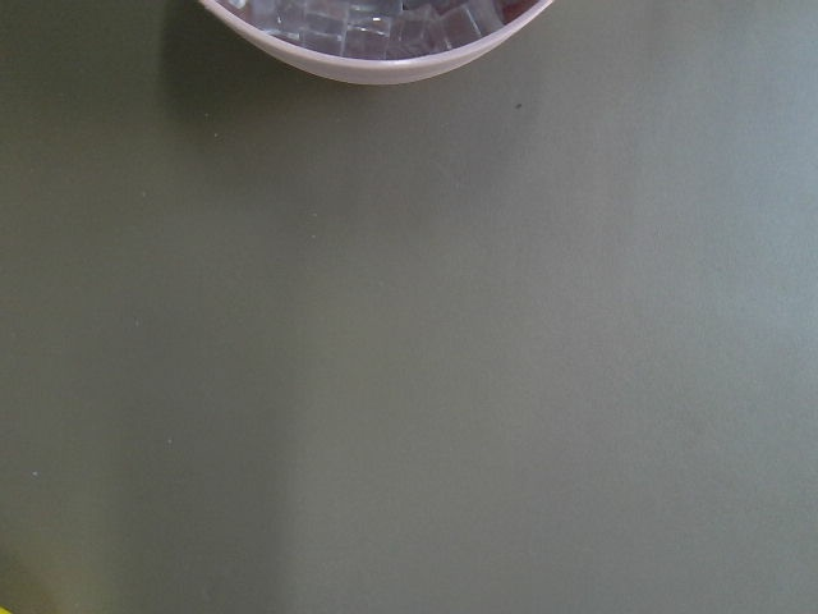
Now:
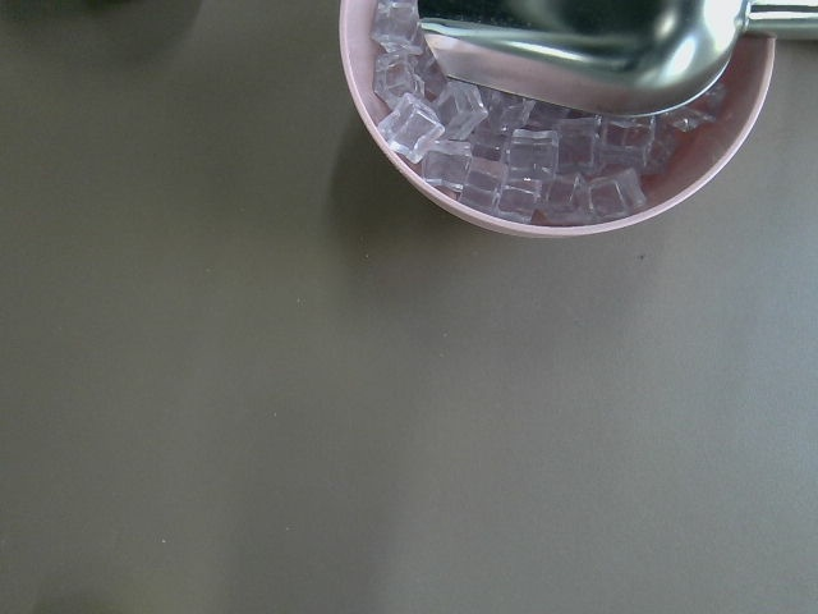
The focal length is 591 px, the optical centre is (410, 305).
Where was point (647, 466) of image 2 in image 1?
[540, 326]
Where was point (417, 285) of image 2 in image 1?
[277, 163]
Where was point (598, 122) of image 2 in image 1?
out of view
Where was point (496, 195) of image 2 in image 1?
[339, 38]
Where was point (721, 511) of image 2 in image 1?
[616, 360]
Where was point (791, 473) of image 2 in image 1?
[682, 315]
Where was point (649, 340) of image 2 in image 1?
[533, 196]
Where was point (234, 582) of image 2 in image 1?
[121, 504]
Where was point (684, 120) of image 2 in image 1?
out of view
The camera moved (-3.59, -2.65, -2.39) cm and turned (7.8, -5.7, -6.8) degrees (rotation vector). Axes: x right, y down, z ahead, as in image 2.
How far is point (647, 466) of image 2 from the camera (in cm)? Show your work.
Same point in image 1: (540, 326)
Lens distortion: small
With the camera's turn undone = (540, 326) rotated by (-7.8, 5.7, 6.8) degrees = (597, 429)
Disparity in x = 597 − 647 = -50 px
Pixels from centre = 597 − 410 = 187 px
Depth = (focal length × move right − pixels from centre × move ahead) ÷ disparity = (591 × (-3.59) − 187 × (-2.39)) ÷ (-50) = (-2121.69 − (-446.93)) ÷ (-50) = -1674.76 ÷ (-50) = 33.5 cm
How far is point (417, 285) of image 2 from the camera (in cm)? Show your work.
Same point in image 1: (277, 163)
Lens distortion: small
With the camera's turn undone = (277, 163) rotated by (-7.8, 5.7, 6.8) degrees = (352, 237)
Disparity in x = 352 − 417 = -65 px
Pixels from centre = 352 − 410 = -58 px
Depth = (focal length × move right − pixels from centre × move ahead) ÷ disparity = (591 × (-3.59) − (-58) × (-2.39)) ÷ (-65) = (-2121.69 − 138.62) ÷ (-65) = -2260.31 ÷ (-65) = 34.8 cm
